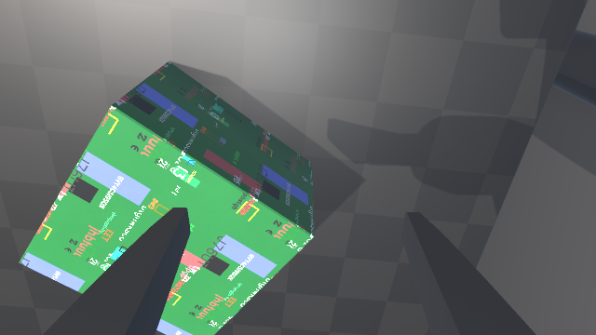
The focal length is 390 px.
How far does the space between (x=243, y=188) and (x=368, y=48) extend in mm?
126

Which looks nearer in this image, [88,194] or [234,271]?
[88,194]

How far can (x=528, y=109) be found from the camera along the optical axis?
0.901ft

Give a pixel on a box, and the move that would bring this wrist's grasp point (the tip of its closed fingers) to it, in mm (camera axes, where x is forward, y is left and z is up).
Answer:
(196,171), offset (49, 51, 18)

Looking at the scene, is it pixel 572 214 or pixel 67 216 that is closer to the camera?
pixel 67 216

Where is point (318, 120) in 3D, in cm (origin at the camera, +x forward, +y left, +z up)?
(28.0, -1.4, 3.3)

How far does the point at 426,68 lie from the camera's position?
0.860ft

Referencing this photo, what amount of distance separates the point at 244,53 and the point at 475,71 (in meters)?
0.154

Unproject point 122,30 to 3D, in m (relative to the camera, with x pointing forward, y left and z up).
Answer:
(0.253, 0.113, 0.088)

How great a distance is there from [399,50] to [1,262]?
0.375 metres

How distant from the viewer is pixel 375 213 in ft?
1.040

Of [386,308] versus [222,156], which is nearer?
[222,156]

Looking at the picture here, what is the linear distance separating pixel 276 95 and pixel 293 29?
45mm

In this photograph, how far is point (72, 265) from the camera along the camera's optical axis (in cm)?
22.8

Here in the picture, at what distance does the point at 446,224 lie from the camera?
32.2cm

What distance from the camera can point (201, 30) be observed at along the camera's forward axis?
25.2 cm

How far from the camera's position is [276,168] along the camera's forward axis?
24.8 centimetres

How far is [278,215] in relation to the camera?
0.210 metres
